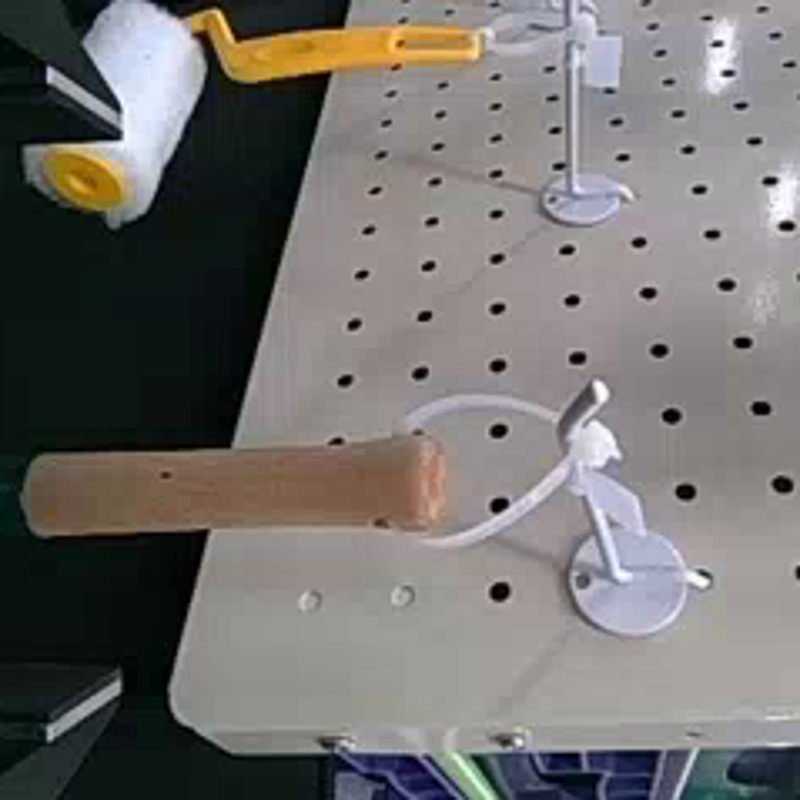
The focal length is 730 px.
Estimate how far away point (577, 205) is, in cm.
30.9
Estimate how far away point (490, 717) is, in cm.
19.2
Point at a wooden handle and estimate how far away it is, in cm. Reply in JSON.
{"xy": [359, 483], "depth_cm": 14.4}
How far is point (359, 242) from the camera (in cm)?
32.3
